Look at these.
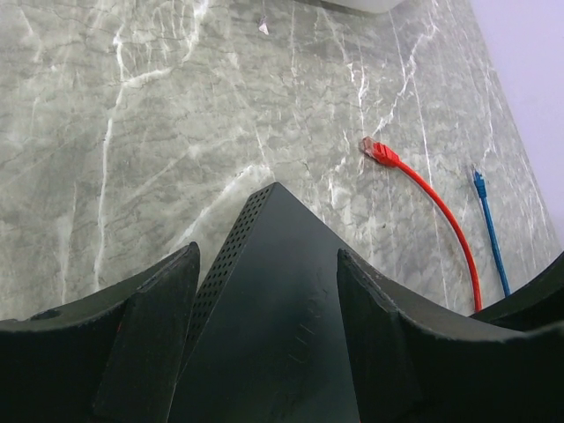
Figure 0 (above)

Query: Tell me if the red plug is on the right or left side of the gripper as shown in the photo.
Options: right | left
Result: right
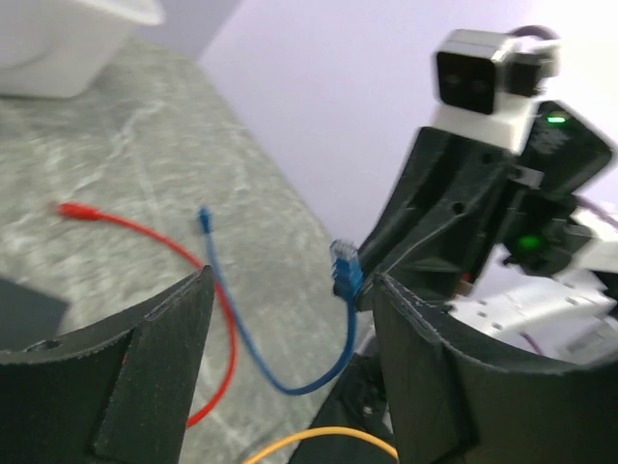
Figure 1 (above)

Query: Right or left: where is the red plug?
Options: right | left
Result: left
